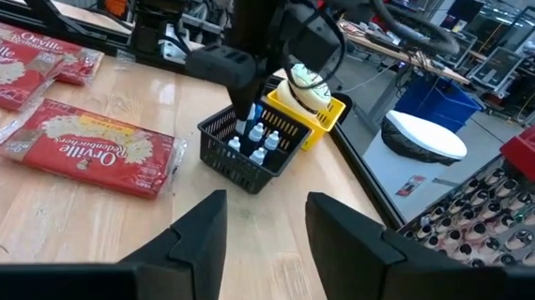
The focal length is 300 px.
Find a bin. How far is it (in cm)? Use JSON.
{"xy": [415, 148], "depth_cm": 148.3}
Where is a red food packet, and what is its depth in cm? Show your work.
Location: (62, 139)
Edges: (10, 123), (172, 173)
Size in pixels = √((172 - 10)² + (173 - 123)²) = 170 px
Real size ≈ 17.6 cm
Distance from the camera = focal length × real size / size in pixels = 300 × 17.6 / 170 = 31.1 cm
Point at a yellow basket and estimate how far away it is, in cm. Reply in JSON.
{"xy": [329, 118], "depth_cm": 53.8}
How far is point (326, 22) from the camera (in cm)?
28.0
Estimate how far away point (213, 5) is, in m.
2.008
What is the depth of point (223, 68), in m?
0.249
